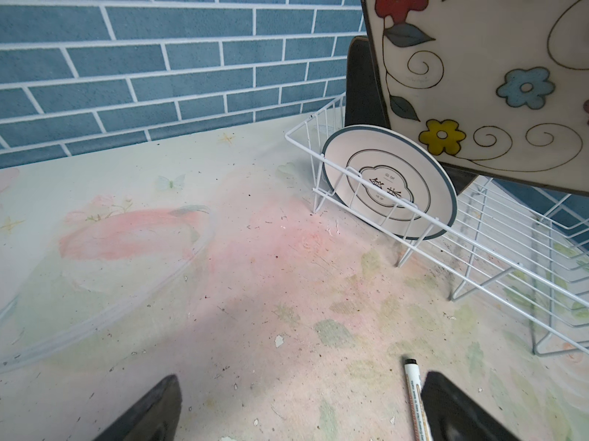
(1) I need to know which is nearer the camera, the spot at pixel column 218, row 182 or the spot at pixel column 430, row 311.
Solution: spot at pixel column 430, row 311
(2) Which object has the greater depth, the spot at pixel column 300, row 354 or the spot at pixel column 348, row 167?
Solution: spot at pixel column 348, row 167
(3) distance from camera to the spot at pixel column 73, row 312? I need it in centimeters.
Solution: 26.9
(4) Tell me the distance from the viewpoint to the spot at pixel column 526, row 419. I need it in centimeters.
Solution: 24.8
